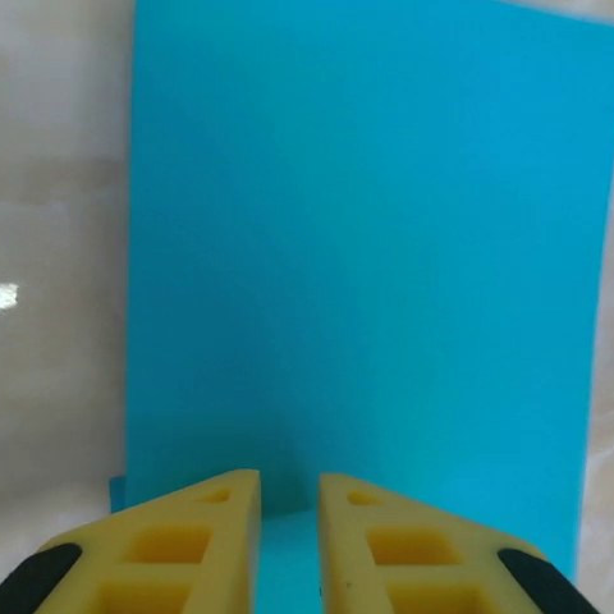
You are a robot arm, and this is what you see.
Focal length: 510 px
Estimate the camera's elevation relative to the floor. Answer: 10.5 centimeters
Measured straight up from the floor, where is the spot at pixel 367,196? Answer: 2.2 centimeters
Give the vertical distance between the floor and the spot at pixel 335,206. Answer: 2.2 centimeters
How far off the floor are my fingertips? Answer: 2.3 centimeters
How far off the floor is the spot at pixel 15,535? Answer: 0.0 centimeters
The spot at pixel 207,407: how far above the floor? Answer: 2.1 centimeters
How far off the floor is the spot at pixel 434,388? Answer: 2.4 centimeters
